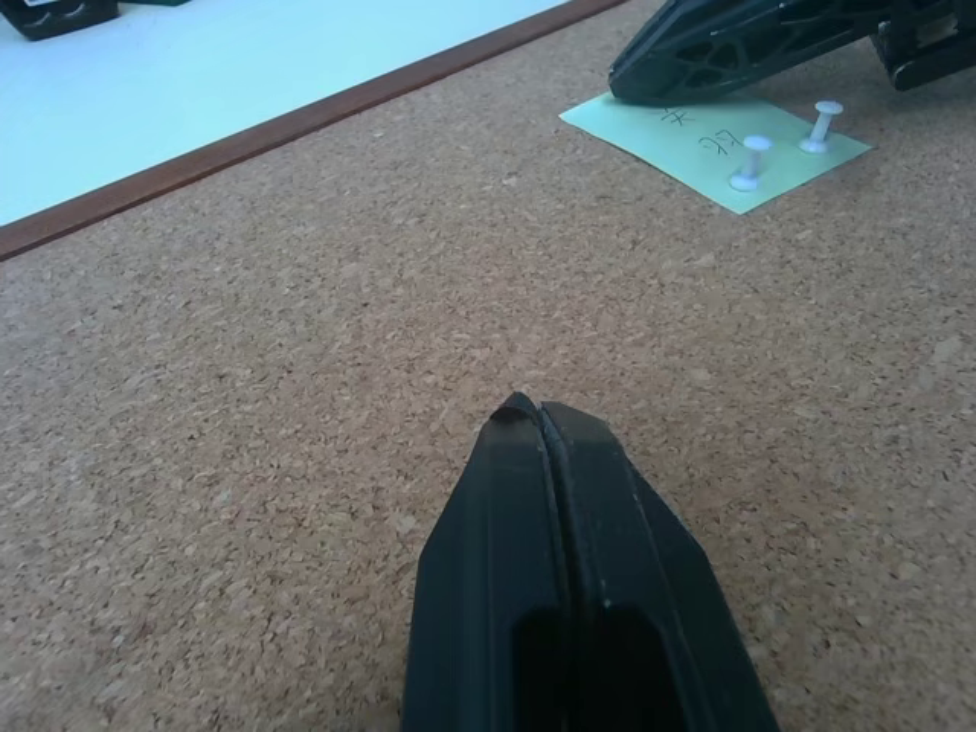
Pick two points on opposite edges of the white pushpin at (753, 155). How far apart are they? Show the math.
Physical size ≈ 1.4 cm
Edges: (741, 189), (760, 136)
Apparent size = √((760 − 741)² + (189 − 136)²) = 56 px
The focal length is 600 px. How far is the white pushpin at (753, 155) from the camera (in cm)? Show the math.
Depth = focal length × physical size / apparent size = 600 × 1.4 / 56 = 15.0 cm
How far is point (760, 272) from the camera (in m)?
0.134
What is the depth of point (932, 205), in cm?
14.3
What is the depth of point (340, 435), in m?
0.116
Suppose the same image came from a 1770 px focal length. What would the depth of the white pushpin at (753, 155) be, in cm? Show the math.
Depth = focal length × physical size / apparent size = 1770 × 1.4 / 56 = 44.2 cm
